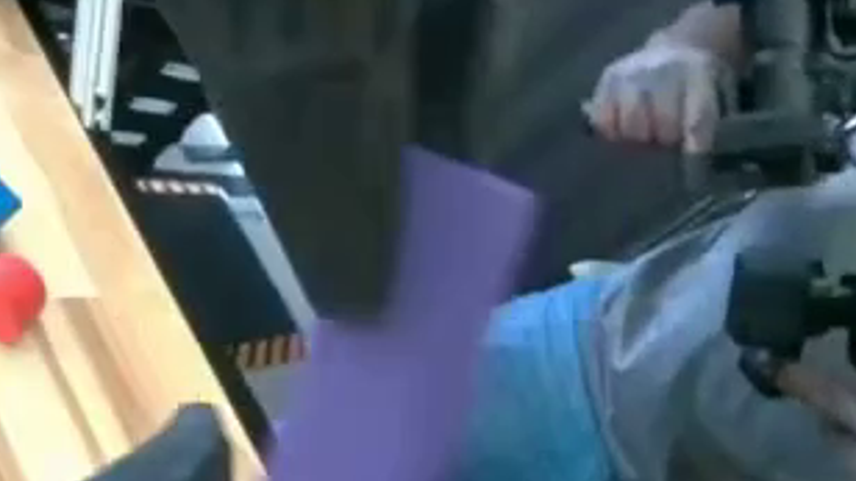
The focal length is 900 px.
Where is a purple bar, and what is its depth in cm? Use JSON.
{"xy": [384, 393], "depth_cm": 13.2}
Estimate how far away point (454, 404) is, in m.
0.130
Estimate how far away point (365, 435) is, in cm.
13.5
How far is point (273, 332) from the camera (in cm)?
199.2
